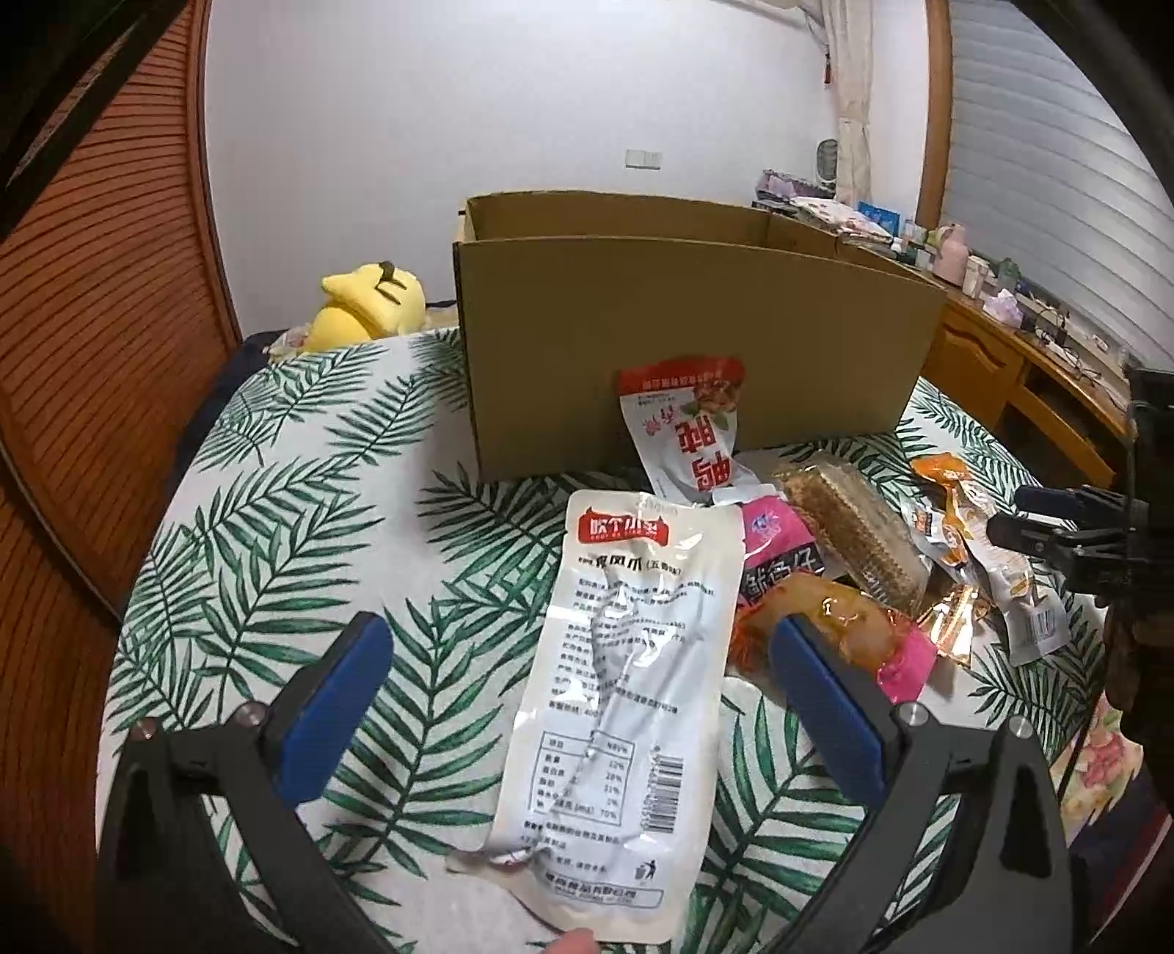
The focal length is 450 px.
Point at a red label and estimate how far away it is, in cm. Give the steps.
Position in the image: (596, 528)
Opposite edges: (578, 525), (667, 529)
Apparent size = √((667 - 578)² + (529 - 525)²) = 89 px
Actual size ≈ 3.8 cm
Distance = focal length · actual size / apparent size = 450 · 3.8 / 89 = 19.2 cm
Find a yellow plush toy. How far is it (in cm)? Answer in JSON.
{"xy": [373, 303], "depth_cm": 76.7}
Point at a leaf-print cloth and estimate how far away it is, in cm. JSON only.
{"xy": [328, 498], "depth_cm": 21.9}
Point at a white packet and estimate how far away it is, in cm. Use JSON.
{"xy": [596, 839], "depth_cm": 9.5}
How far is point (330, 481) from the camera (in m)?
0.23
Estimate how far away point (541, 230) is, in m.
0.35
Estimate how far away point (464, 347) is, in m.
0.18
